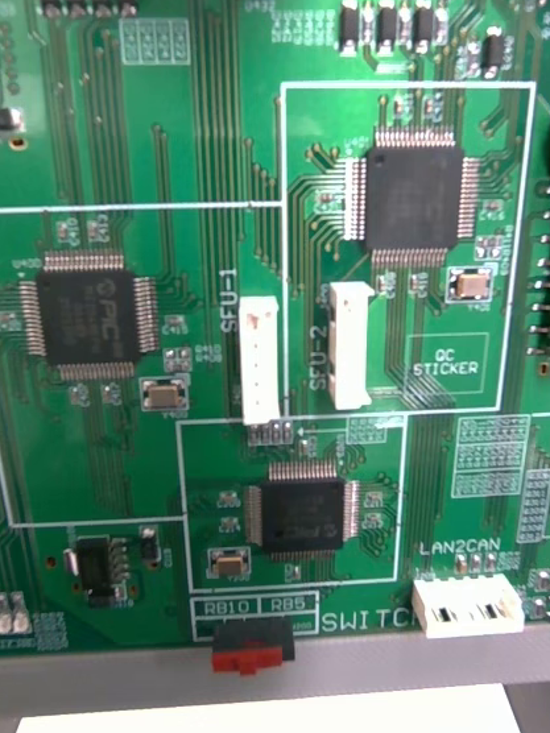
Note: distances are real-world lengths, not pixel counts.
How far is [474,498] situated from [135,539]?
42mm

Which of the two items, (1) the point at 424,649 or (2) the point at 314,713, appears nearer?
(1) the point at 424,649

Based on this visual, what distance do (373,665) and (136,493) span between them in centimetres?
4.2

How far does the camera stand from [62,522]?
0.205 ft

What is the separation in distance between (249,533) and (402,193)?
1.70 inches

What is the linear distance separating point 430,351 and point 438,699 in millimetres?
261

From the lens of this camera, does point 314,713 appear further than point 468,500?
Yes

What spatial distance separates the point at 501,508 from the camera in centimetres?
6.6

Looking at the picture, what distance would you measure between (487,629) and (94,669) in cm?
5.1

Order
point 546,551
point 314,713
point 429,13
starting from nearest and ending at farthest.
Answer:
point 429,13 → point 546,551 → point 314,713

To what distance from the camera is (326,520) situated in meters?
0.064

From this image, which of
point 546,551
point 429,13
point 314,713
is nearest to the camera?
point 429,13

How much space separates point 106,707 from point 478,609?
0.052 meters

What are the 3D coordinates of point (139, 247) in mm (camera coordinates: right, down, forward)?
(-14, -12, 52)

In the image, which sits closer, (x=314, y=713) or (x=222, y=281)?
(x=222, y=281)

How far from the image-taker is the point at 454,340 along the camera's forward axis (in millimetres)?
58

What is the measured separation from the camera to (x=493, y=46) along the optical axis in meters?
0.048

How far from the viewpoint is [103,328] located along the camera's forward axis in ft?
0.180

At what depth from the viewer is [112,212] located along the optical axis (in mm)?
51

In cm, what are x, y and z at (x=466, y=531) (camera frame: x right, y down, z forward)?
(2.4, 2.1, 6.7)

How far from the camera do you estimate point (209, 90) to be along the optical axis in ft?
0.158

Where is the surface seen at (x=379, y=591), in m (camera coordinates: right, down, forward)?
(0.014, 0.029, 0.069)

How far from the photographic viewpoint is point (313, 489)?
62 millimetres
